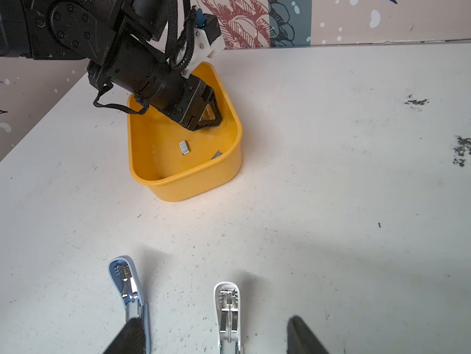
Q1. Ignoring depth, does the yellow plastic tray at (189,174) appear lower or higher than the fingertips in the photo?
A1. The yellow plastic tray at (189,174) is higher in the photo.

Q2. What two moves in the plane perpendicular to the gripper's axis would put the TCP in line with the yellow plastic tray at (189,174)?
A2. It's 2.9cm to the left and 4.9cm down in the gripper's frame.

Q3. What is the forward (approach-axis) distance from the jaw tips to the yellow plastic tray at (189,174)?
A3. 23.0cm or so.

